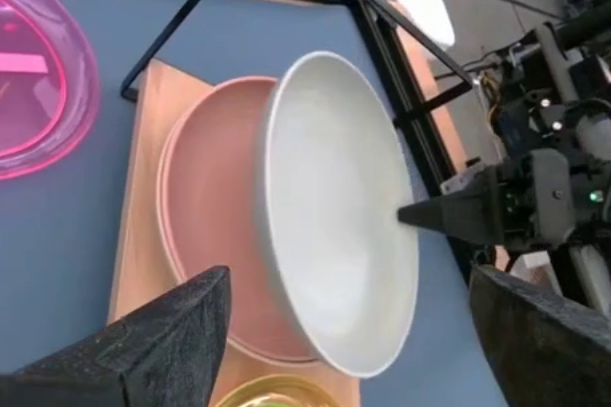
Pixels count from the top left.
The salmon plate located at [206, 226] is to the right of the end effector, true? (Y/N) N
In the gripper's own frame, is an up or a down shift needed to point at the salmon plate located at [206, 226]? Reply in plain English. The gripper should go down.
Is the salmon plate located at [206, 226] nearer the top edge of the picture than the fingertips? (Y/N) Y.
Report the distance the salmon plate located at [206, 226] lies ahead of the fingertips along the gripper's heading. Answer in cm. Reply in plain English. About 16.4 centimeters along the axis.
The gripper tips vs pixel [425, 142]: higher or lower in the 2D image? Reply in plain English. The gripper tips are lower in the 2D image.
